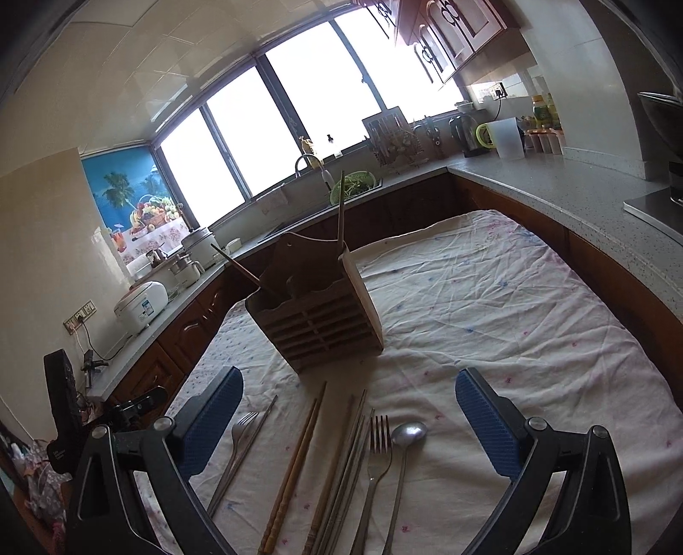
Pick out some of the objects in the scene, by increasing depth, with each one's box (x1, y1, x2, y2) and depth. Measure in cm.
wooden chopstick: [302, 395, 355, 555], 18.8 cm
metal fork: [350, 415, 392, 555], 21.5 cm
metal spoon: [382, 421, 428, 555], 22.2 cm
metal fork: [207, 412, 259, 517], 30.6 cm
brown utensil holder: [245, 233, 383, 373], 32.3 cm
clear plastic pitcher: [476, 118, 525, 160], 70.7 cm
electric kettle: [449, 114, 488, 158], 102.9 cm
white rice cooker: [114, 281, 168, 335], 112.0 cm

